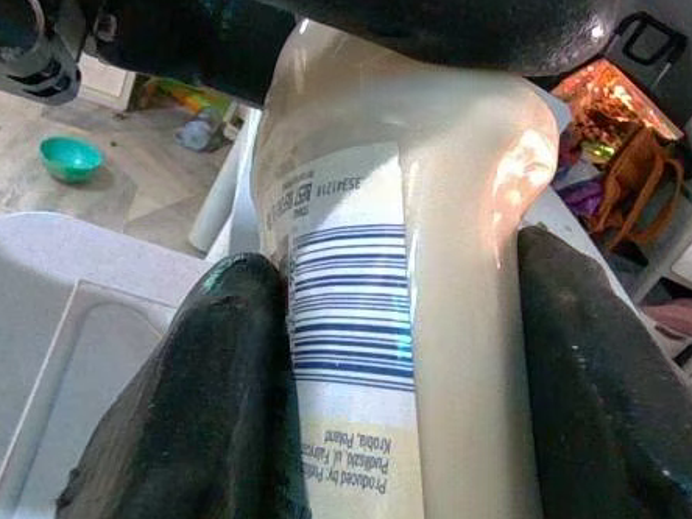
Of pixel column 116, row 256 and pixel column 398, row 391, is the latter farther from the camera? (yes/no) No
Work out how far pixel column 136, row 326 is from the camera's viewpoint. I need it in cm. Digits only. 17.0
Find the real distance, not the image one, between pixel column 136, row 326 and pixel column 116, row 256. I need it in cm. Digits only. 2.7
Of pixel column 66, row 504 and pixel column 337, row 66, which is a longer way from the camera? pixel column 337, row 66
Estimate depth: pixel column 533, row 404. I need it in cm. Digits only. 7.3
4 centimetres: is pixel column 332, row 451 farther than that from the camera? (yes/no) Yes
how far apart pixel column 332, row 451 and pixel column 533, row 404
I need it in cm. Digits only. 2.4
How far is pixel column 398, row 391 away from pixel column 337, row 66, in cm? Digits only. 4.3
